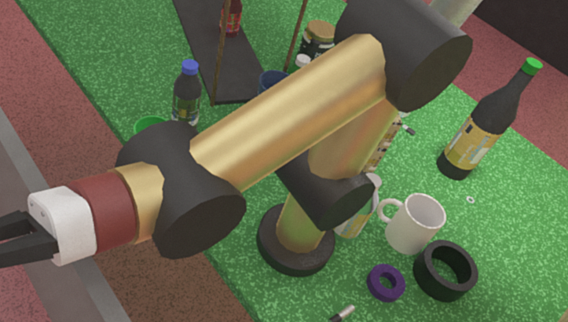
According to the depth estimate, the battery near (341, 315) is 73 cm from the camera.
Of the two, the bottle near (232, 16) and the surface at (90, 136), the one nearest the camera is the bottle near (232, 16).
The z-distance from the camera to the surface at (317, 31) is 109 cm.
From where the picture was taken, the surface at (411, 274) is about 83 cm away.
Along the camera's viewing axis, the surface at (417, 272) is 82 cm out.
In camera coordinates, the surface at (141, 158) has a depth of 47 cm.
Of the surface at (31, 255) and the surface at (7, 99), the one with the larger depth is the surface at (7, 99).
